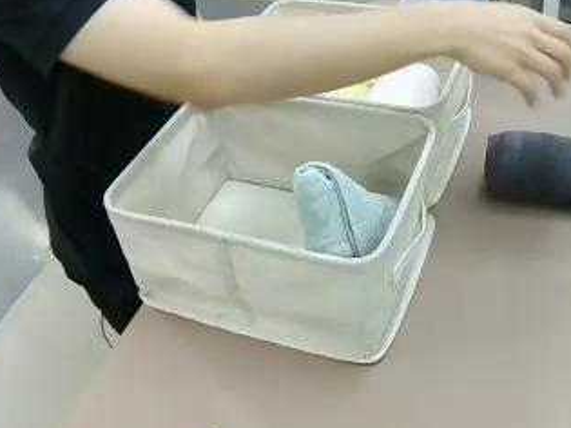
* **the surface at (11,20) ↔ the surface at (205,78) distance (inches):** 7
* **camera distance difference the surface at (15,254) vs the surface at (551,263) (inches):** 48
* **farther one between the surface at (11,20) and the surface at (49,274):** surface at (49,274)
